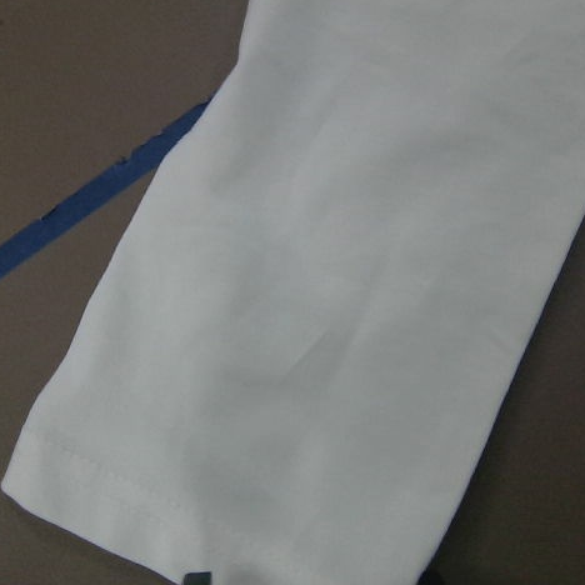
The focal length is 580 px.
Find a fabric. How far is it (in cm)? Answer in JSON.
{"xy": [265, 410], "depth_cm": 16.6}
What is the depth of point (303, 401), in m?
0.165
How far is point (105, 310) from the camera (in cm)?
18.0
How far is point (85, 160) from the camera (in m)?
0.194
